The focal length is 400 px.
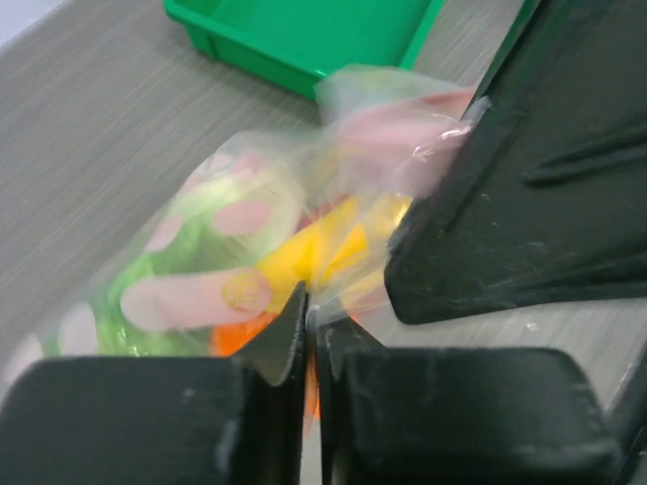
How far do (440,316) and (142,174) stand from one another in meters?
0.382

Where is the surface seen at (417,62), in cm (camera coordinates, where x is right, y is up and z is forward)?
(10.6, 20.8, 45.0)

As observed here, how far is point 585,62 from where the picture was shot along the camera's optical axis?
59 millimetres

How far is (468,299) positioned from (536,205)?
2.1cm

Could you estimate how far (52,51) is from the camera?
423 mm

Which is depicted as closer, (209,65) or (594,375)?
(594,375)

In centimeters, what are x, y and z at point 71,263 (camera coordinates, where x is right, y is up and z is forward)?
(-23.4, -1.7, 36.3)

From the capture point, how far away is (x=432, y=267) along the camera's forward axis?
0.076 meters

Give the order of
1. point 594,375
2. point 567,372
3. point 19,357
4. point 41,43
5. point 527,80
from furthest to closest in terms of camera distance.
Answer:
point 41,43 → point 594,375 → point 19,357 → point 527,80 → point 567,372

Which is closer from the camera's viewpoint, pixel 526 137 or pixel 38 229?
pixel 526 137

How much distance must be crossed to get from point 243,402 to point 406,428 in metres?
0.015

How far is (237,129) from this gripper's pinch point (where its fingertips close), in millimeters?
309

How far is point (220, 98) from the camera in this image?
0.420 meters

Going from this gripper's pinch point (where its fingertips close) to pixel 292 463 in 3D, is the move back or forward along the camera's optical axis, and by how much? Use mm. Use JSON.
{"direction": "back", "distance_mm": 81}

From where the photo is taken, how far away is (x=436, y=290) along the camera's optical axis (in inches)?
3.03

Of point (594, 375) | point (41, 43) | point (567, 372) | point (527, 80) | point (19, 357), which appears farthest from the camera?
point (41, 43)

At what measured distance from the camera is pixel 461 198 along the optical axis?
70 millimetres

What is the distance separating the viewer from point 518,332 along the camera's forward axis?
0.372 metres

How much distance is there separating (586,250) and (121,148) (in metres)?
0.425

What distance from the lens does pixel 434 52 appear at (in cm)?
45.6

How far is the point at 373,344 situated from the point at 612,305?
40.3 cm

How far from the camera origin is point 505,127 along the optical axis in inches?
2.55

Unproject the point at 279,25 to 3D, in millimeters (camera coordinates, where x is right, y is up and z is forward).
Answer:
(-51, 250, 450)

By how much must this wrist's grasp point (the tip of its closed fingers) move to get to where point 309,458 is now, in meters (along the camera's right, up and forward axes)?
(-0.009, -0.161, 0.181)

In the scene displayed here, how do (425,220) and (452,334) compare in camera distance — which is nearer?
(425,220)

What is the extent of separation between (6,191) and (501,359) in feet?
1.555

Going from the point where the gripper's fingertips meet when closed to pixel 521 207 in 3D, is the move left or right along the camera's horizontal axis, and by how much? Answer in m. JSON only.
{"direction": "right", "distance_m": 0.037}
